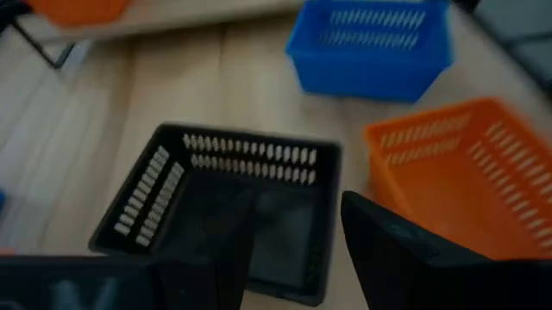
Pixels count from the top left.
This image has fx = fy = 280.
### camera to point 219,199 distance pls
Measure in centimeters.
25.4 cm

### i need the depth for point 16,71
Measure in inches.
16.3 in

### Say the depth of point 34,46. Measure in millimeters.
368 mm

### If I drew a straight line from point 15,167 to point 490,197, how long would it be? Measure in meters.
0.469 m

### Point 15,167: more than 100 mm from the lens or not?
yes

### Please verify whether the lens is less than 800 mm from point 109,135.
yes

